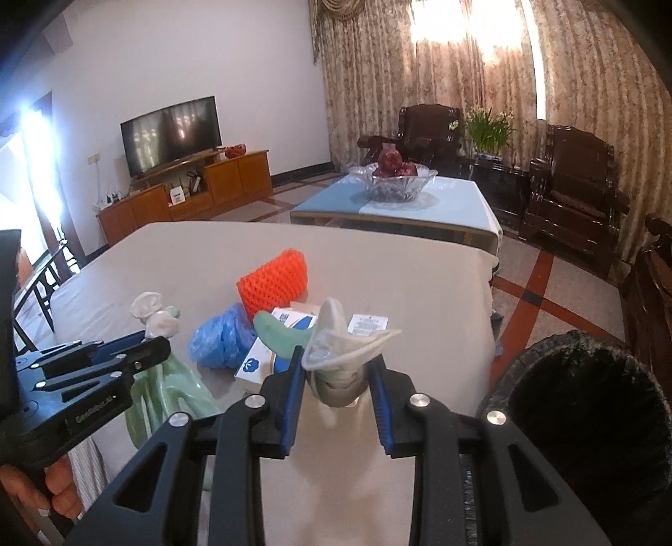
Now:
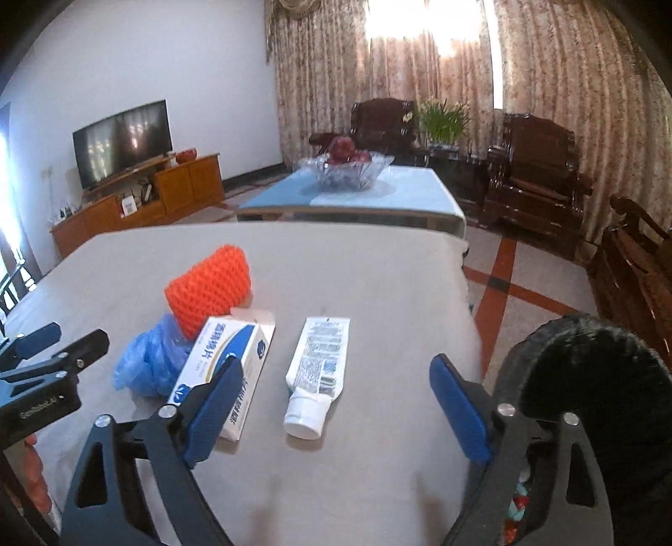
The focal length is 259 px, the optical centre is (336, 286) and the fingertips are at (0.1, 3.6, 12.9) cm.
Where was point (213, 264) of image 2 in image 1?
[279, 265]
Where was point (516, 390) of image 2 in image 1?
[507, 394]
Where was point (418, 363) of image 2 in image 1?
[441, 358]
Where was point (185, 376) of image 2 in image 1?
[253, 353]
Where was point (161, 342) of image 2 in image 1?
[234, 325]
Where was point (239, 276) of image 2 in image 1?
[299, 275]
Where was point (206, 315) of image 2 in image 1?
[270, 306]
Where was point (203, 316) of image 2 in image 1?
[268, 306]
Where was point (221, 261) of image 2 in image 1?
[285, 262]
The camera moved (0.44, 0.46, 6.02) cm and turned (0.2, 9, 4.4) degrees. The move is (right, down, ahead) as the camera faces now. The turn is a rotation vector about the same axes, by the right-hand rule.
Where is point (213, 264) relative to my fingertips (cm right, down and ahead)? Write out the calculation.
In image 1: (279, 265)
Lens distortion: too large to triangulate
Estimated depth ≈ 24.3 cm
Right of the camera ≈ -12.6 cm
Down from the camera ≈ -2.2 cm
From the fingertips = (right, down, depth) − fingertips = (-12.6, -2.2, 24.3) − (0.1, 3.6, 12.9) = (-12.7, -5.8, 11.4) cm
Is that point where the fingertips would close? no
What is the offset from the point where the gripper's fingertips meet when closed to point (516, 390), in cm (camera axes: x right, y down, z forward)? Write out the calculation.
In image 1: (507, 394)
Lens distortion: too large to triangulate
Estimated depth ≈ 14.0 cm
Right of the camera ≈ 12.8 cm
Down from the camera ≈ 7.4 cm
From the fingertips = (right, down, depth) − fingertips = (12.8, 7.4, 14.0) − (0.1, 3.6, 12.9) = (12.7, 3.8, 1.1) cm
Is that point where the fingertips would close? no
